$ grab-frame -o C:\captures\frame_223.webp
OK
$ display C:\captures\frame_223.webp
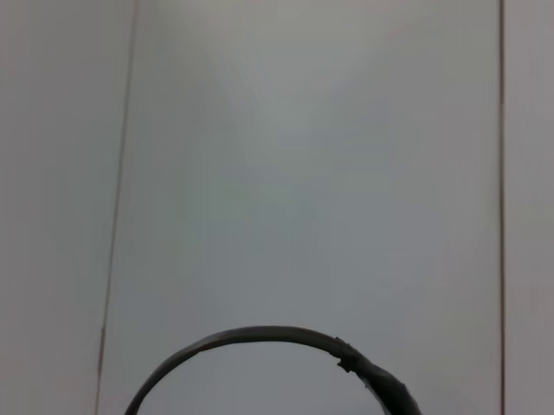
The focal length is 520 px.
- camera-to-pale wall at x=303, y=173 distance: 473 millimetres
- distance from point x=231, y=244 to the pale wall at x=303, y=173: 96 millimetres
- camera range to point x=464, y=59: 427 millimetres
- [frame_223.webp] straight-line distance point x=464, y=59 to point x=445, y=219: 131 millimetres
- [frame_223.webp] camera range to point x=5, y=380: 557 millimetres
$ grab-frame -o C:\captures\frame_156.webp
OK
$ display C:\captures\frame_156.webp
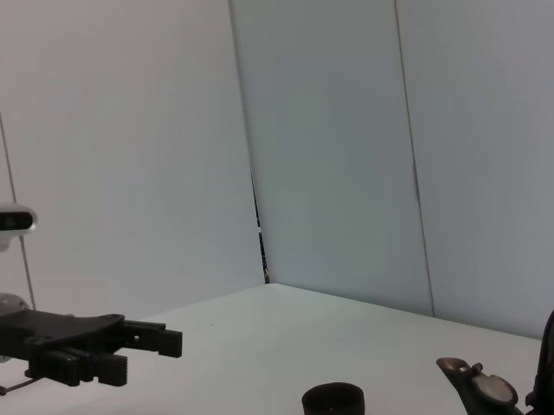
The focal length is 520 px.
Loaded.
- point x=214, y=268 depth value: 948 millimetres
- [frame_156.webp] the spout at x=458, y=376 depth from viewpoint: 303 millimetres
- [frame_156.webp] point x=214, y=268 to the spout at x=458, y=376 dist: 683 millimetres
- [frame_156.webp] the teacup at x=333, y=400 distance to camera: 452 millimetres
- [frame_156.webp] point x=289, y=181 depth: 903 millimetres
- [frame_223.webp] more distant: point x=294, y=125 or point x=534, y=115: point x=294, y=125
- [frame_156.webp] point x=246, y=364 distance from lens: 607 millimetres
